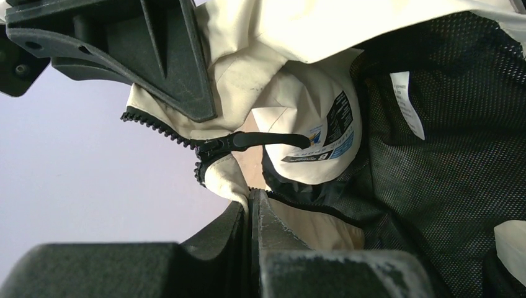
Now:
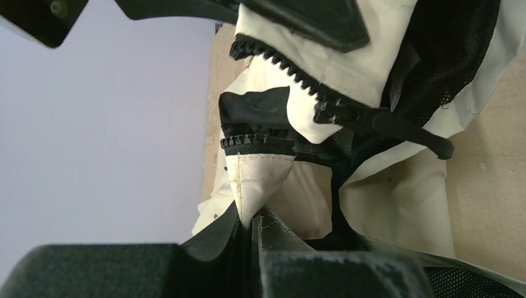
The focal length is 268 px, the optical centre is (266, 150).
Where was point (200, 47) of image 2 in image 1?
hidden
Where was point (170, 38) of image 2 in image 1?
hidden
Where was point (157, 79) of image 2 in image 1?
hidden
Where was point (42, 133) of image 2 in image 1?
[98, 187]
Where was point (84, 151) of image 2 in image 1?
[129, 204]
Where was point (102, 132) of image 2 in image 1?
[144, 187]
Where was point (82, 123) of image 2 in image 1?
[129, 179]
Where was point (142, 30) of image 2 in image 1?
hidden
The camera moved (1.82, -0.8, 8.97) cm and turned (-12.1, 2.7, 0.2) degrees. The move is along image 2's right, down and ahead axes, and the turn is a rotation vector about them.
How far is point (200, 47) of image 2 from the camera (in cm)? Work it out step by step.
Same point in image 1: hidden, so can't triangulate
Estimated depth ≈ 82.6 cm
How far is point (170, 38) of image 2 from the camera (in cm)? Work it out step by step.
Same point in image 1: hidden, so can't triangulate
Estimated depth ≈ 76.8 cm
